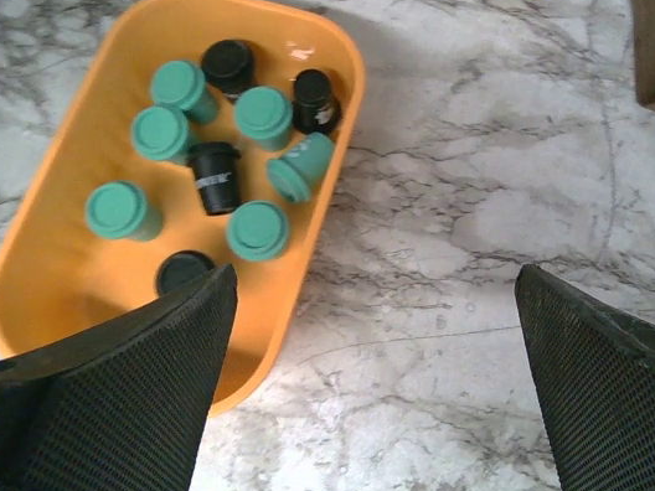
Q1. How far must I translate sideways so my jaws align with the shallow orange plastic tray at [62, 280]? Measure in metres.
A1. About 0.196 m to the left, I think.

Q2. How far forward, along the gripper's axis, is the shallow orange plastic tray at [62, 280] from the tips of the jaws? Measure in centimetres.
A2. 8.4 cm forward.

